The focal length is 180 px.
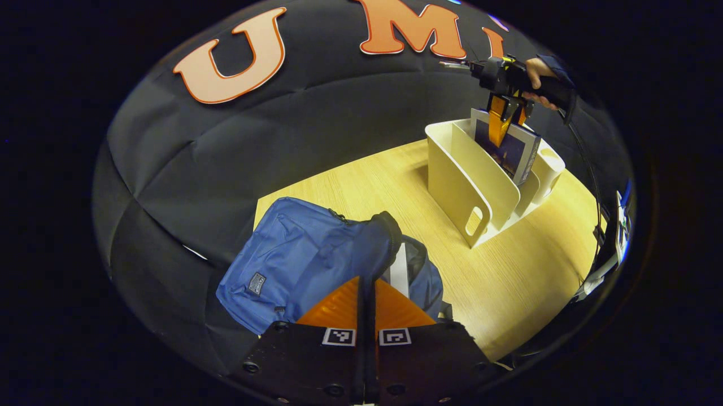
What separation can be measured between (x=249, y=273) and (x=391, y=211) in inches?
13.67

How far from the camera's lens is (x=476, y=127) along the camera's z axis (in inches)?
11.92

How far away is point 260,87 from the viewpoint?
0.949 ft

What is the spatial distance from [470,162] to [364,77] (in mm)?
361

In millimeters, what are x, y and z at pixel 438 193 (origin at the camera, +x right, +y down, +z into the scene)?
(184, -40, 391)

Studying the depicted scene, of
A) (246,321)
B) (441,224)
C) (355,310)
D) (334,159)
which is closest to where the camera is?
(355,310)

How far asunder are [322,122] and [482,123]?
1.330 feet

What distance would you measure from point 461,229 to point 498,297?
0.607 feet

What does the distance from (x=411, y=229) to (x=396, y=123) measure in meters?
0.39

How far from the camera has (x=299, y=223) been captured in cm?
34.1

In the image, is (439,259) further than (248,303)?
Yes

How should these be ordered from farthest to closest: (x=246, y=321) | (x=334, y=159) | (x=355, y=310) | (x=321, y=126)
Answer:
(x=334, y=159) > (x=321, y=126) > (x=246, y=321) > (x=355, y=310)

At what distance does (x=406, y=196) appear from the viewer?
45.1 cm

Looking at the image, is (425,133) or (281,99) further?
(425,133)

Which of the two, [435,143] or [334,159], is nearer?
[435,143]

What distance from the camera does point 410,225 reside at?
38.8cm

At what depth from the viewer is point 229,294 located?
0.23 metres

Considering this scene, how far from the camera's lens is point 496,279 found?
0.25 meters

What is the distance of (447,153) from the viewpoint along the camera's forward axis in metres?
0.28

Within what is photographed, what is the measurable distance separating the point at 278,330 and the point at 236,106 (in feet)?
1.68

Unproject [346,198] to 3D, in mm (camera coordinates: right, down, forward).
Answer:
(-36, -33, 492)

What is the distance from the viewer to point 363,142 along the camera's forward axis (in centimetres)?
55.1

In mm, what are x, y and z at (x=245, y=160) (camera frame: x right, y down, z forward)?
(-343, -163, 447)
